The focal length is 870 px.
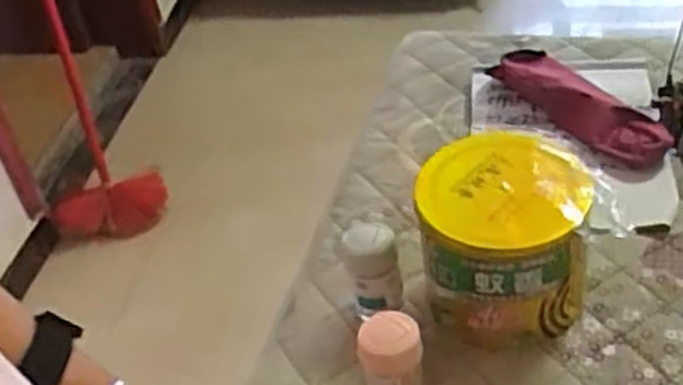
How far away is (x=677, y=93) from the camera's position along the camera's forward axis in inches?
36.15

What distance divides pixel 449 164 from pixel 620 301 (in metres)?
0.19

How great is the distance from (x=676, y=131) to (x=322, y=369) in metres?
0.45

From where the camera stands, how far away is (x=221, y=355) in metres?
2.40

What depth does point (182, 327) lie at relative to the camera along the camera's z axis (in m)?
2.44

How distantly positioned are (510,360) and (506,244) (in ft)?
0.37

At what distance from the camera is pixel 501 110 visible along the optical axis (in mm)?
1014

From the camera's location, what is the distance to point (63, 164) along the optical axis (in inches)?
96.32

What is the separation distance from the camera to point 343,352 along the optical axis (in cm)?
74.4

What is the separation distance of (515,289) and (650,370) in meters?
0.13

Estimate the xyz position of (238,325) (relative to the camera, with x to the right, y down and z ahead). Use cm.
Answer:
(-26.7, 36.1, 243.0)

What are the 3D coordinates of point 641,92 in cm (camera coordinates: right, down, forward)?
(35.1, -11.9, 98.9)

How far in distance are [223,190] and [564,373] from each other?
2.01 m

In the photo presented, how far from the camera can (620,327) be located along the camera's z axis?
723 mm

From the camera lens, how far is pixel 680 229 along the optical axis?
80.8 centimetres

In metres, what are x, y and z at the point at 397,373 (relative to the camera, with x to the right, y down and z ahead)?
(0.043, 0.136, 0.652)

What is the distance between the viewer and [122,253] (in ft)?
8.20

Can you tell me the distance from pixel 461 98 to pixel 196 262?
1.58m
